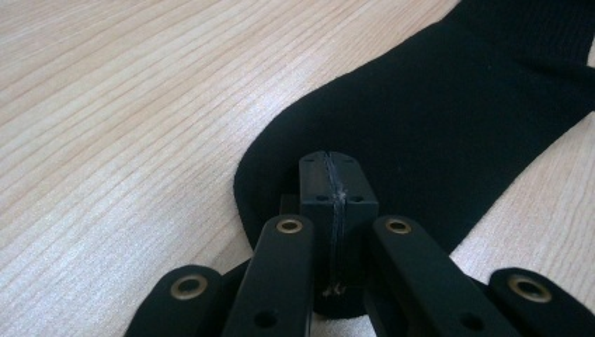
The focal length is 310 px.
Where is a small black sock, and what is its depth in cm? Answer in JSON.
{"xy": [445, 115], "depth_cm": 13.3}
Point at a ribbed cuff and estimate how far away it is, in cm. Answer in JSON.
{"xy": [542, 28], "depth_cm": 16.6}
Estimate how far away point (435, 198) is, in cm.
11.7
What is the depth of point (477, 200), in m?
0.119
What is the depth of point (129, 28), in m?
0.143
